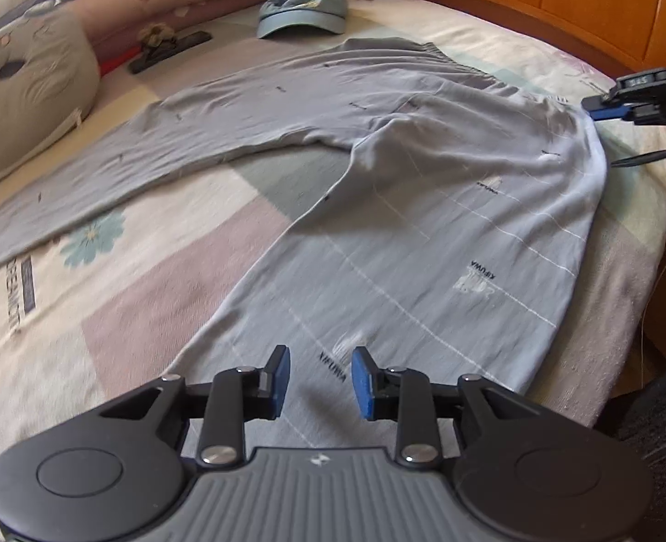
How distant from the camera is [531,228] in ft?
0.75

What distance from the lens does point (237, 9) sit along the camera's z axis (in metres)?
0.63

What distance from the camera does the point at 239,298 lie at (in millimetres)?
204

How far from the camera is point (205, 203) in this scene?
10.08 inches

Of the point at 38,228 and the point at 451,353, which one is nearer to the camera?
the point at 451,353

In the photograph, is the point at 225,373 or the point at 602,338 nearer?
the point at 225,373

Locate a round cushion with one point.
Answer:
(20, 97)

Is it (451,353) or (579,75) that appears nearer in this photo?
(451,353)

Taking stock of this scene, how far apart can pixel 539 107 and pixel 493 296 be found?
0.27m

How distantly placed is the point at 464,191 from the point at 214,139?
0.762 ft

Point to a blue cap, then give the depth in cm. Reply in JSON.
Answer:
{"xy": [303, 10], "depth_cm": 46.2}

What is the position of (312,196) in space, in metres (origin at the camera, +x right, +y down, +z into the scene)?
(-0.015, -0.056, 0.251)

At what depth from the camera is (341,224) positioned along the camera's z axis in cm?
23.1

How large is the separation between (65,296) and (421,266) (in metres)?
0.27

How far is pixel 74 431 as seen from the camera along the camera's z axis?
5.2 centimetres

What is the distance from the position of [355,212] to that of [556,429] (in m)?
0.20

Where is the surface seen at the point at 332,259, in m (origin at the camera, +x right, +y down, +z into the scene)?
(-0.001, -0.007, 0.217)

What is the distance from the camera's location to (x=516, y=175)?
0.865ft

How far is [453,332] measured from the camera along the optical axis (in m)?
0.19
